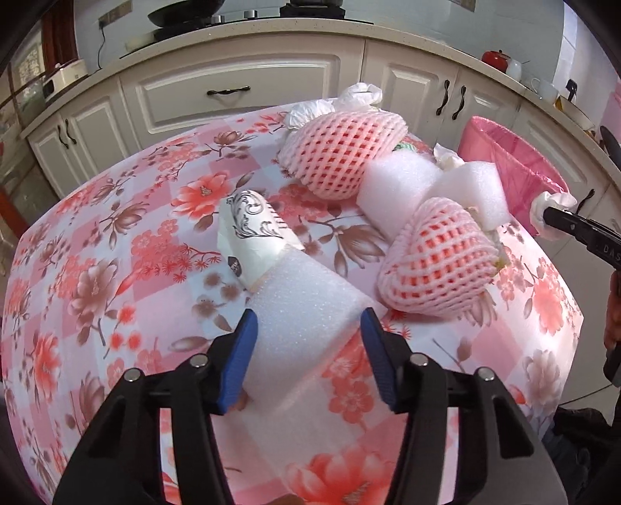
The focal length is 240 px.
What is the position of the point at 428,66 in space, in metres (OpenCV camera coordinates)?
(0.336, -0.531, 0.451)

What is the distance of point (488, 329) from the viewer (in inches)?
6.43

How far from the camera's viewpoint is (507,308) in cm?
17.5

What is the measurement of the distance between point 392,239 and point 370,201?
0.131 ft

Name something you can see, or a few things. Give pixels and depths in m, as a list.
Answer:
- bench (116,249): 0.198 m

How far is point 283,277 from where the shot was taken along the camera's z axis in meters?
0.129

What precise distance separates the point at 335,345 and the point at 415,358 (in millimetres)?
51

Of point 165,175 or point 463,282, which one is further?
point 165,175

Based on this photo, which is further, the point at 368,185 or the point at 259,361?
the point at 368,185

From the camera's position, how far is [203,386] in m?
0.067

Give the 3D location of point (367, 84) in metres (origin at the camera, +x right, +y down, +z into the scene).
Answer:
(0.068, -0.200, 0.223)

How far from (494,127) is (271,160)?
1.530 feet

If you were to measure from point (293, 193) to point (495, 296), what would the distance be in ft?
0.774

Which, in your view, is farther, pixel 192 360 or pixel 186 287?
pixel 186 287

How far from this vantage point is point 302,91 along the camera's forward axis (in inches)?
21.79

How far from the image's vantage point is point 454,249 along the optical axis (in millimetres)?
123

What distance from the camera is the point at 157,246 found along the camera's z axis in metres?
0.201

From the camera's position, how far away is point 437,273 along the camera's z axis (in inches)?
4.98
